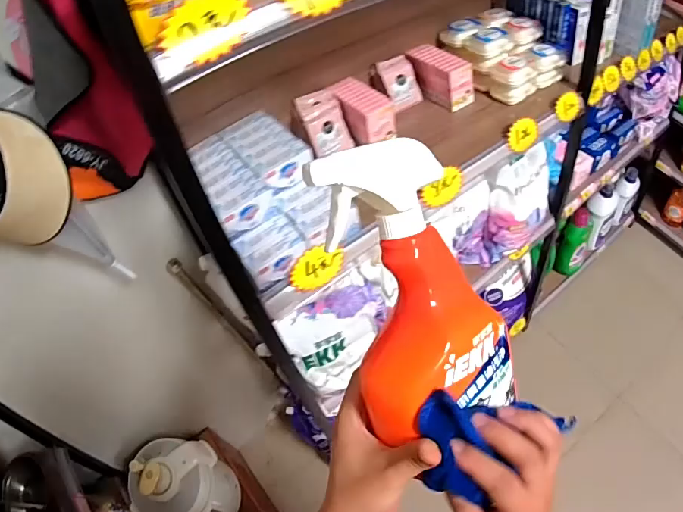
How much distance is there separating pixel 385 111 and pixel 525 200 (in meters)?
0.476

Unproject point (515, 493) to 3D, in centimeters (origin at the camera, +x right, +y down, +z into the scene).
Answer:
(11.9, 16.7, 27.9)

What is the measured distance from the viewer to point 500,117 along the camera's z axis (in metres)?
0.969

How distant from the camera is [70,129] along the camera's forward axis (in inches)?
26.64

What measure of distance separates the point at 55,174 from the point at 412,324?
542mm

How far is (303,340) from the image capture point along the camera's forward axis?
0.919 metres

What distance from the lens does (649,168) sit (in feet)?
6.016

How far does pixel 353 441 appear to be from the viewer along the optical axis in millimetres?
329

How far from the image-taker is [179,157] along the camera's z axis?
474 millimetres

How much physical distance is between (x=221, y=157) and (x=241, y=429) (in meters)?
1.204

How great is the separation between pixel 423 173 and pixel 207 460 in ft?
3.804

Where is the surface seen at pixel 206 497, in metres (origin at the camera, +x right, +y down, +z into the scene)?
(-0.382, 0.652, 1.109)

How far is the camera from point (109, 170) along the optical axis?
75.3cm

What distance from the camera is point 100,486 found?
121.0 cm

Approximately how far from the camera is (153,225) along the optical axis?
956 millimetres

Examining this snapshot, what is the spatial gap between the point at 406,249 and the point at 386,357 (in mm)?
76

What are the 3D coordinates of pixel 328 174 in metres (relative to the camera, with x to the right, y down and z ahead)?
(-0.008, -0.050, 0.280)
